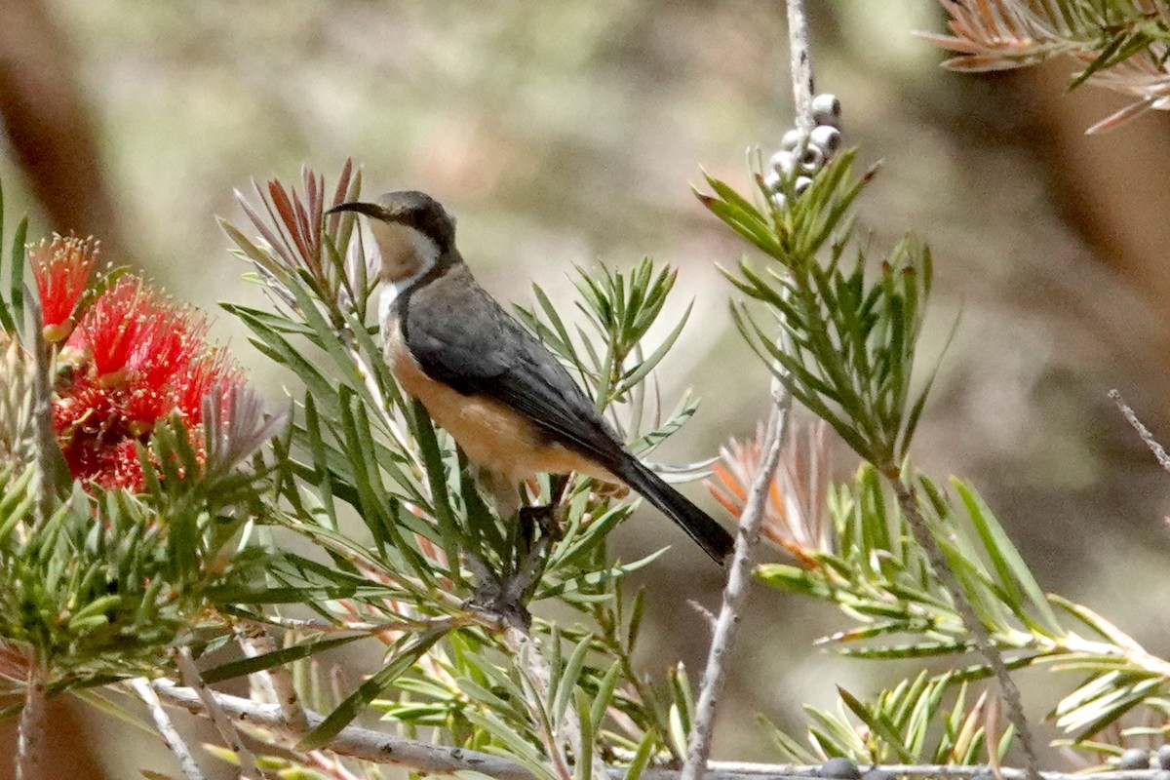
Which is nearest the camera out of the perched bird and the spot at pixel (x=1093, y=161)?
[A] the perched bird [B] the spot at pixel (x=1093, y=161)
A
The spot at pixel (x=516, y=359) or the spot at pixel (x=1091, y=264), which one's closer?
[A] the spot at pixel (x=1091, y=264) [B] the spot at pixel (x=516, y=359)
B
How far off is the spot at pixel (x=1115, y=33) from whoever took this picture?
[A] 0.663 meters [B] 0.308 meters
B
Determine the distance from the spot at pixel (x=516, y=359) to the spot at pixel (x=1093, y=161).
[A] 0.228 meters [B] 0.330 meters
A
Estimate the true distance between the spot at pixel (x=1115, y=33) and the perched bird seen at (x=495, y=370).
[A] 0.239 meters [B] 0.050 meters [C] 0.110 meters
A
